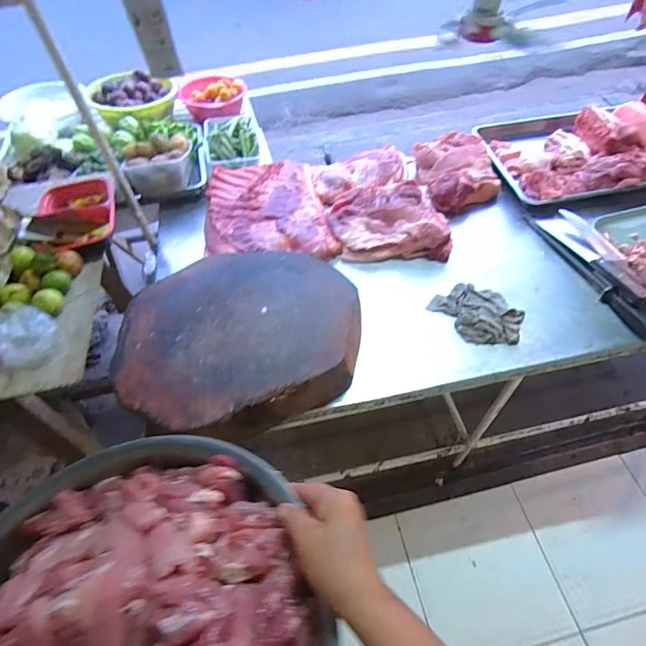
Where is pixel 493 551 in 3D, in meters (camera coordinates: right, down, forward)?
(0.503, 0.676, 1.152)

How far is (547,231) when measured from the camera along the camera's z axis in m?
1.000

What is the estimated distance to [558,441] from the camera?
1.398m

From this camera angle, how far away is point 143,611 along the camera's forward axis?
1.031 feet

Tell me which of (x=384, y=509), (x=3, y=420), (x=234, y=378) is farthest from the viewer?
(x=3, y=420)

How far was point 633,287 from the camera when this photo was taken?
0.829m

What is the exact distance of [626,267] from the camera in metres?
0.871

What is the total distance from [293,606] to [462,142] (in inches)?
47.47

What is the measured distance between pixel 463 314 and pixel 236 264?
0.495 metres

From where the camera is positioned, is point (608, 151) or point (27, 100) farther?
point (27, 100)

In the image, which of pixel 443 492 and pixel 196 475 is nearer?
pixel 196 475

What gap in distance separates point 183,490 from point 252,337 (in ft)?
1.201

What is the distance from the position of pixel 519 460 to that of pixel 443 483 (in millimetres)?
277

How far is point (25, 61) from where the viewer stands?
4.377 ft

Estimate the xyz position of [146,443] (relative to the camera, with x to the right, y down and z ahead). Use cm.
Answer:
(-20.3, 13.8, 45.8)

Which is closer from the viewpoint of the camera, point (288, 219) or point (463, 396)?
point (288, 219)

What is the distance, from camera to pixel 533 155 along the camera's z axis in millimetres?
1182

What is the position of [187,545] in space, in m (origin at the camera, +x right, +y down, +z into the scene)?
(-0.121, 0.198, 0.352)

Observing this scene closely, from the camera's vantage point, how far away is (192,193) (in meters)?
1.127

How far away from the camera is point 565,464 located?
1307 millimetres

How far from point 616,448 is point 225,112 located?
1.743 m

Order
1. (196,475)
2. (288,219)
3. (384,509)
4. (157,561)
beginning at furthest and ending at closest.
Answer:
(384,509)
(288,219)
(196,475)
(157,561)

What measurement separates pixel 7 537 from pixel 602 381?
6.034 ft
